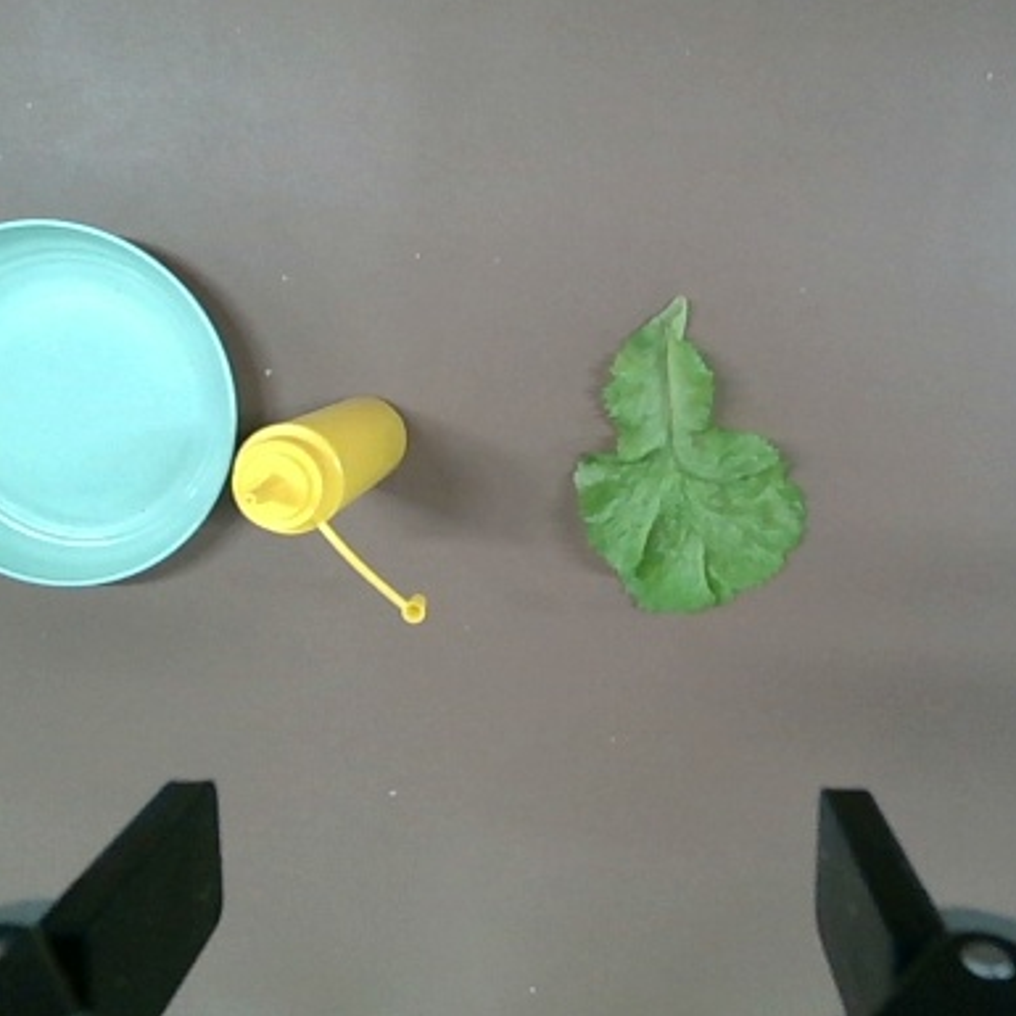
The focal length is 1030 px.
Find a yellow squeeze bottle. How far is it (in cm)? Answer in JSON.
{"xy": [310, 463], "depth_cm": 42.0}
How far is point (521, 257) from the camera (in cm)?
55.3
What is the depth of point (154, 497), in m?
0.568
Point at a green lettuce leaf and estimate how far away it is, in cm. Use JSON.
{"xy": [690, 508], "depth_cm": 56.2}
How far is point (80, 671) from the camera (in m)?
0.595
